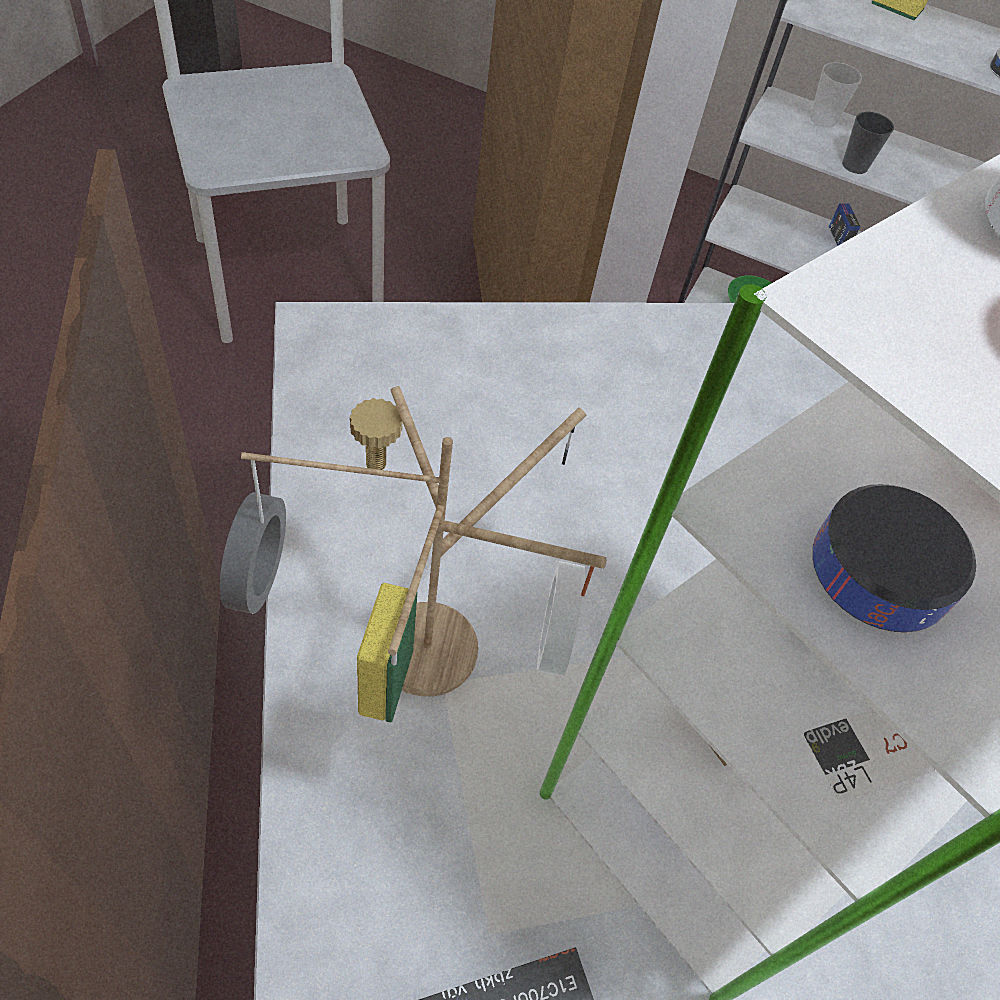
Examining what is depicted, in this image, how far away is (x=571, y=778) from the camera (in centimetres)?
102.2

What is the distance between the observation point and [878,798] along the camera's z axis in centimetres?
68.3

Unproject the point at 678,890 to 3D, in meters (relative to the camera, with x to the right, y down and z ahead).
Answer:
(0.175, 0.384, 0.966)

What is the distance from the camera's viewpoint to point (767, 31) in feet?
8.658

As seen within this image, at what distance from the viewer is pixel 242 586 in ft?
2.796

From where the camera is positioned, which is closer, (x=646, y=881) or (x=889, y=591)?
(x=889, y=591)

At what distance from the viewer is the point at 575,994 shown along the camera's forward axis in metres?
0.874

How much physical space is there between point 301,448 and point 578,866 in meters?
0.603

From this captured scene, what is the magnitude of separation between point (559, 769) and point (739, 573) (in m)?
0.434

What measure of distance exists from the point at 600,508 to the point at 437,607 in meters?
0.258

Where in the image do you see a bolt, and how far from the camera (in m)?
[376,429], 0.888 m

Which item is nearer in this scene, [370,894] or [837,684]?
[837,684]

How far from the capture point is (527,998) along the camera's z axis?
2.849 feet

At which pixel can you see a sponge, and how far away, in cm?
(377, 658), 75.5 cm

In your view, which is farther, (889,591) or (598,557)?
(598,557)

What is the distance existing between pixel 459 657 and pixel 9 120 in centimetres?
255.0

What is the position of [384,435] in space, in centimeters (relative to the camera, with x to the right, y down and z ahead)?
(-10.4, -5.8, 88.5)

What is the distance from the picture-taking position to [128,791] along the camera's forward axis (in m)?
1.159

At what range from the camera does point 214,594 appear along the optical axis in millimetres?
1918
